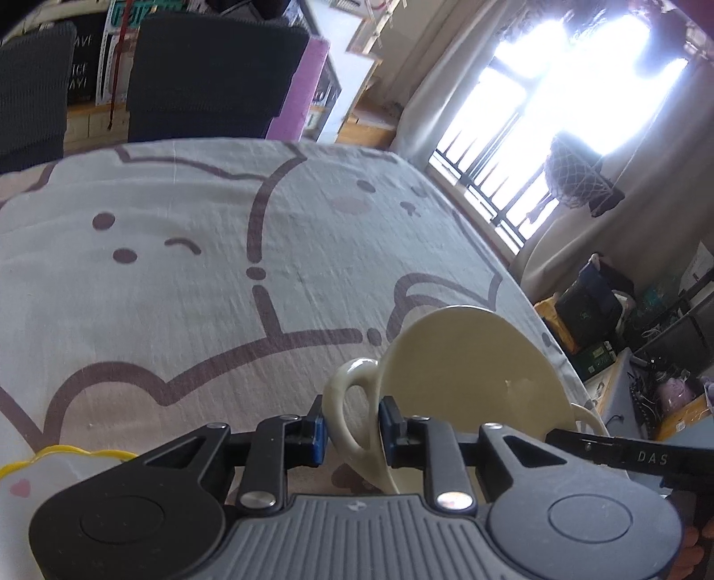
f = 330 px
depth of the spot at (293, 331) 21.8 centimeters
depth of the spot at (169, 384) 16.3 centimeters
depth of the spot at (116, 118) 111.5 centimeters
depth of the spot at (209, 279) 21.2 centimeters
depth of the spot at (174, 332) 18.1 centimeters
depth of the spot at (122, 264) 18.5 centimeters
How long would a straight line from the spot at (169, 384) to the spot at (531, 281) be? 215.3 centimeters
What's the depth to the spot at (531, 281)? 190.7 centimeters
